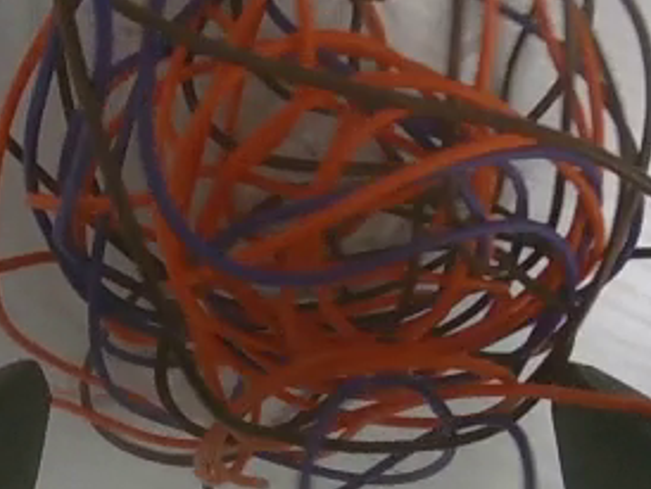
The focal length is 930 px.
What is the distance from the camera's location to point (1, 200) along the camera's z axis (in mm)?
163

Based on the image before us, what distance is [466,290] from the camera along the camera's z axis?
0.145 m

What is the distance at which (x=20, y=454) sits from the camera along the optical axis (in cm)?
13.3

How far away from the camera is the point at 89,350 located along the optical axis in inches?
6.93

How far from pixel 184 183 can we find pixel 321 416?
1.91 inches

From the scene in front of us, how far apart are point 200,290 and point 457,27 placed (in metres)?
0.069

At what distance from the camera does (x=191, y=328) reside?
13.9 centimetres

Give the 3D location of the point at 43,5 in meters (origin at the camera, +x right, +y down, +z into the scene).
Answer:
(-0.046, -0.039, 0.152)

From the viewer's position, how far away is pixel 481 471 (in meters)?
0.209

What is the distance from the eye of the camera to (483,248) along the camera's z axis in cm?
14.3

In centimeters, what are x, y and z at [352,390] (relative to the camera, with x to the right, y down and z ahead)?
(0.4, 2.4, 15.1)

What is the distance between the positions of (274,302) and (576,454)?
0.050m

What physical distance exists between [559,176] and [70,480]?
0.379 feet

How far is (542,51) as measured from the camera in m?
0.171

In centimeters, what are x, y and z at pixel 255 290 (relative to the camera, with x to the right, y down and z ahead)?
(-1.0, 0.7, 13.4)

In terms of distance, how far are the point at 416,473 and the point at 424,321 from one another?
72 millimetres

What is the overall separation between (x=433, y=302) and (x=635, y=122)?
0.063 m

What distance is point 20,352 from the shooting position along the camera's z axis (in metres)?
0.176
